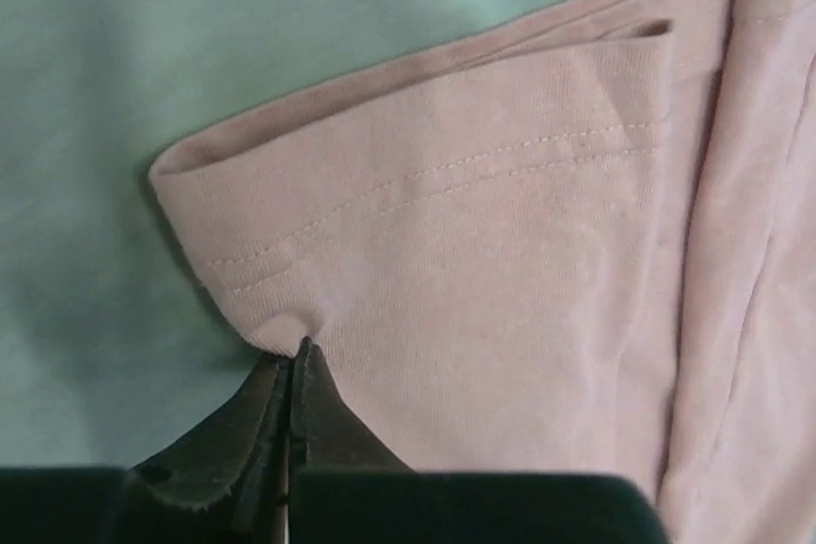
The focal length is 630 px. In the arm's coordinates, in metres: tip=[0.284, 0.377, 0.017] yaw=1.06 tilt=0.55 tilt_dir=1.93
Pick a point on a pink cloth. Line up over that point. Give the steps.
Pink cloth: at (536, 228)
Going straight down, the gripper lands at: (293, 357)
Offset right in the picture: about 0.065 m
Offset up in the picture: about 0.023 m
Picture right, in the arm's axes = (cos(yaw), sin(yaw)) = (cos(1.06), sin(1.06)) = (0.489, 0.872)
Picture up, in the arm's axes = (-sin(yaw), cos(yaw)) = (-0.872, 0.489)
Move = offset right * picture right + offset up * picture up = 0.065 * (0.489, 0.872) + 0.023 * (-0.872, 0.489) = (0.012, 0.068) m
New position = tip + move = (0.284, 0.377) + (0.012, 0.068) = (0.296, 0.445) m
Length of the move = sqrt(0.012^2 + 0.068^2) = 0.069 m
Lined up to begin with (within 0.02 m)? 0.069 >= 0.02, so no
